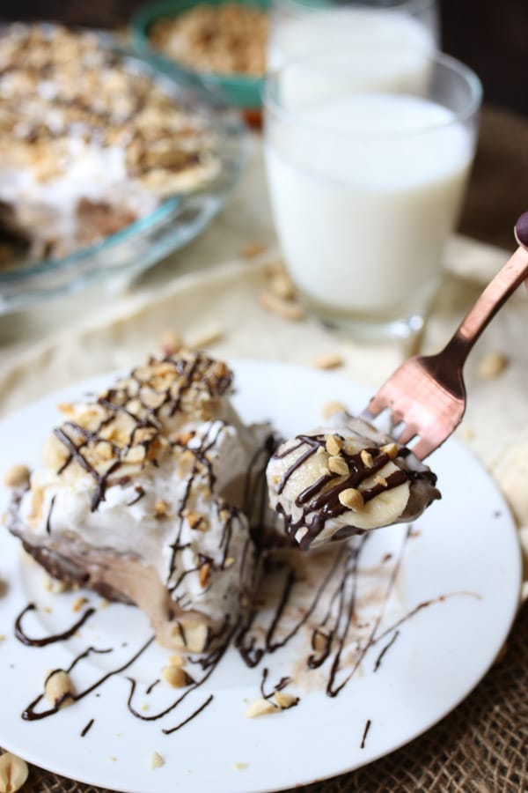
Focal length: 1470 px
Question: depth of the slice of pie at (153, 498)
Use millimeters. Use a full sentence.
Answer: Relative to the camera, the slice of pie at (153, 498) sits at a depth of 449 millimeters.

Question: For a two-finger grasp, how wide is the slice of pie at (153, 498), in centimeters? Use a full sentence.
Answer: The physical width of the slice of pie at (153, 498) comes out to 7.9 centimeters.

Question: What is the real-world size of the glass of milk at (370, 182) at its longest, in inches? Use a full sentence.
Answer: The estimate for the length of the glass of milk at (370, 182) is 4.5 inches.

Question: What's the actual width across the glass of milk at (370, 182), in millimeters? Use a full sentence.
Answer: Width-wise, the glass of milk at (370, 182) comes in at 78 millimeters.

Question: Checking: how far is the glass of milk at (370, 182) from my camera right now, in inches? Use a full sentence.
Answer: Seen from the camera, the glass of milk at (370, 182) lies at a depth of 22.1 inches.

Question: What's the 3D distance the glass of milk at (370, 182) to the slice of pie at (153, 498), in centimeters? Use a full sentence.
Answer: The glass of milk at (370, 182) and the slice of pie at (153, 498) are 17.6 centimeters apart.

